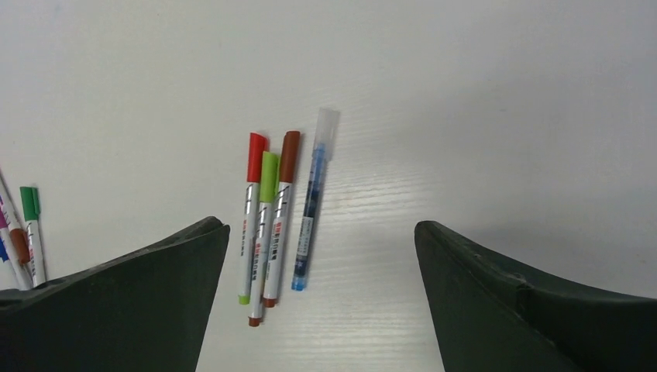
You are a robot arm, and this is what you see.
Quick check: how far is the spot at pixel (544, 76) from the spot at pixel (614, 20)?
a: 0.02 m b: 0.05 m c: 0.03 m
b
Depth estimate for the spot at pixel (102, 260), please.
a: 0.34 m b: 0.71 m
a
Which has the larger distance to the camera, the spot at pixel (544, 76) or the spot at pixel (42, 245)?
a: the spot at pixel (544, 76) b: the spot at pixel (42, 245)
b
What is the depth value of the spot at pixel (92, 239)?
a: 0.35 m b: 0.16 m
a
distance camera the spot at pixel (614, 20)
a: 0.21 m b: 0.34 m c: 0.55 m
a
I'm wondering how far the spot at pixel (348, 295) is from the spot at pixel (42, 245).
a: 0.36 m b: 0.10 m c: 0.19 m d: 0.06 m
a
